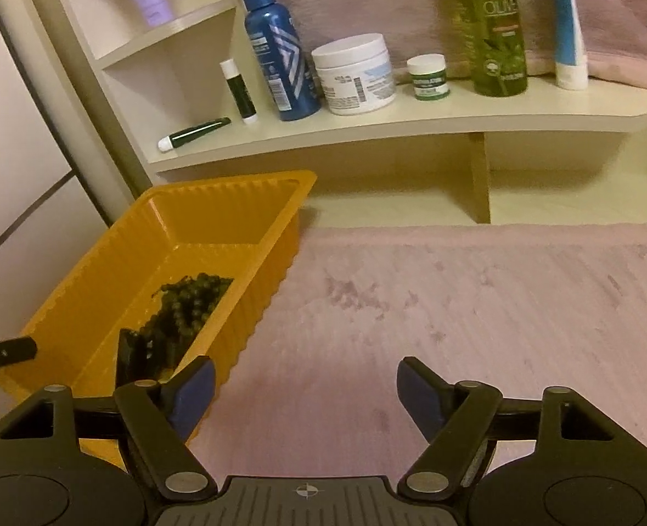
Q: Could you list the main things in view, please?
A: Yellow bin, dark bunch of small round things, shelf, bottles, jars, tubes, pinkish cloth, black gripper
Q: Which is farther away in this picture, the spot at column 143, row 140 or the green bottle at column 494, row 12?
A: the spot at column 143, row 140
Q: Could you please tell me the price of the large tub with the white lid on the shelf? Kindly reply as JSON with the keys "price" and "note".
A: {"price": null, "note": "The price can't be told from the photo."}
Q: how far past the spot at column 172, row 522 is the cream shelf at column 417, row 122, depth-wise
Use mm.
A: ~242 millimeters
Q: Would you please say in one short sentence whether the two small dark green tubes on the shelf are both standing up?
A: No, one is upright and the other is lying on its side.
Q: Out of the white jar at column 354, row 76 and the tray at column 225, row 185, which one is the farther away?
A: the tray
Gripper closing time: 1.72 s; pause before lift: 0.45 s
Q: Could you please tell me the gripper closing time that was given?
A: 1.72 s
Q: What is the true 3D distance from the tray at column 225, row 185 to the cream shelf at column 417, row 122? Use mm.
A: ~183 millimeters
